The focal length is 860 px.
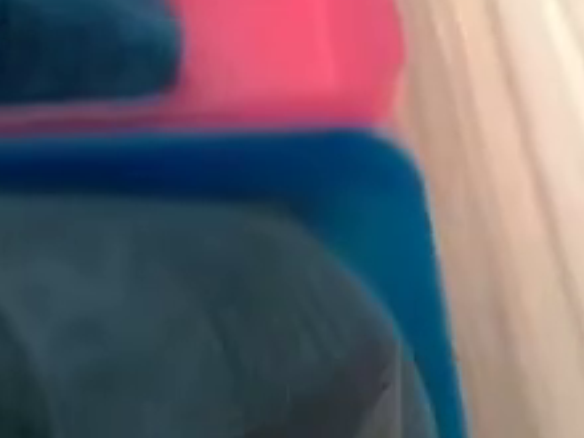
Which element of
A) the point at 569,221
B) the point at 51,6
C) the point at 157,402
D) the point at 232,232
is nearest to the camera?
the point at 157,402

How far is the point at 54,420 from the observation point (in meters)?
0.15

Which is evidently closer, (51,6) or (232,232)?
(232,232)

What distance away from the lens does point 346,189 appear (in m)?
0.23

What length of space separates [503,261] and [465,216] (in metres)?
0.02

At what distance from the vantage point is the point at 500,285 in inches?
10.76

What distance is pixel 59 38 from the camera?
23.7 cm

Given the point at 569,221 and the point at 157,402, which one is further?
the point at 569,221

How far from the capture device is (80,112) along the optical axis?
232mm

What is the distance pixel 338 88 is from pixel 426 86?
0.03m

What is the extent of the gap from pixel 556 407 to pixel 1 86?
0.591ft

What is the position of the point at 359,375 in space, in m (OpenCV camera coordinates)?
(0.007, 0.016, 0.090)

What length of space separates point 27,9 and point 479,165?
14.9cm

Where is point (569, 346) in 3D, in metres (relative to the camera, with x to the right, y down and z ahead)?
(0.088, 0.041, 0.263)

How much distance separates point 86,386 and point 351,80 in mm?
160

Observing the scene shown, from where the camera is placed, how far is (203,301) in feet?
0.59

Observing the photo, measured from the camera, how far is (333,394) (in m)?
0.09

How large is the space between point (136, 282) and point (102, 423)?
32 mm

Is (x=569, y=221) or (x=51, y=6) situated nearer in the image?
(x=51, y=6)

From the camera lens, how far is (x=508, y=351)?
0.26 meters

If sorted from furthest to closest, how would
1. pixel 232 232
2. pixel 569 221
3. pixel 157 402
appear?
pixel 569 221 > pixel 232 232 > pixel 157 402

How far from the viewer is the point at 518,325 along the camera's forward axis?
0.874 ft

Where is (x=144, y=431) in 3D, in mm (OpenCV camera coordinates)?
(-25, 38, 160)
